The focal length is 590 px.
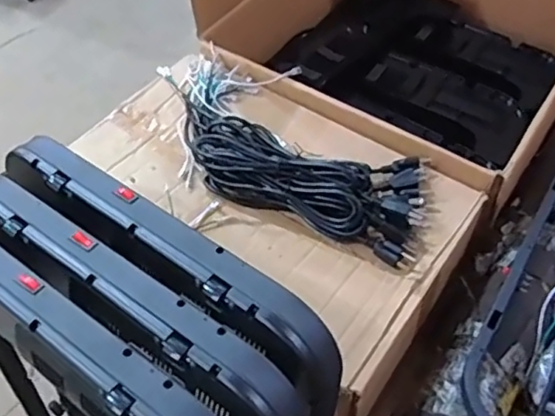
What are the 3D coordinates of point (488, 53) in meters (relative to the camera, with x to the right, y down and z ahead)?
(0.423, -0.309, 1.168)

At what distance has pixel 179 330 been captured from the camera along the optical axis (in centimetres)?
54.4

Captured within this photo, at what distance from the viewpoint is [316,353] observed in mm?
546

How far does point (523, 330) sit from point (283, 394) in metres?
0.36

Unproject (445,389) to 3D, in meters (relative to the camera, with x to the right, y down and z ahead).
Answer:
(0.197, 0.212, 0.692)

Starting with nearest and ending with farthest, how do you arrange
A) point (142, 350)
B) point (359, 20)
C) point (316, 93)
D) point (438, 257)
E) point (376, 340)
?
point (142, 350) < point (376, 340) < point (438, 257) < point (316, 93) < point (359, 20)

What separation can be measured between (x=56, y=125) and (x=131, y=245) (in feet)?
5.63

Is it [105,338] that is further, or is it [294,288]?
[294,288]

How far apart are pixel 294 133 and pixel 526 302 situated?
41.1cm

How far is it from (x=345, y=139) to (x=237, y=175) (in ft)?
0.59

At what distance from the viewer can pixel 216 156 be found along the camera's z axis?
0.81m

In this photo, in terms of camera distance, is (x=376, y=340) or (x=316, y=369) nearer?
(x=316, y=369)

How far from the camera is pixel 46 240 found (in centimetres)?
62.0

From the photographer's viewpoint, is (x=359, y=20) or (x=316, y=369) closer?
(x=316, y=369)

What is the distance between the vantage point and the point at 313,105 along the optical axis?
88.9 cm

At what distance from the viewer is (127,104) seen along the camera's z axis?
92.8 cm

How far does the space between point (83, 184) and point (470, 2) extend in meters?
0.96

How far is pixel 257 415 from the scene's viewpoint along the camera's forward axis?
518mm

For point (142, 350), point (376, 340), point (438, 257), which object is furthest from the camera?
point (438, 257)

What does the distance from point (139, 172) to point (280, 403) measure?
444mm

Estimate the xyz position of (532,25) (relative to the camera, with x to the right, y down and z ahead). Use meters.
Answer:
(0.531, -0.380, 1.214)

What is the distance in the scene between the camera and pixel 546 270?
0.77m

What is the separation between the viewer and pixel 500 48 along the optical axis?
1179mm
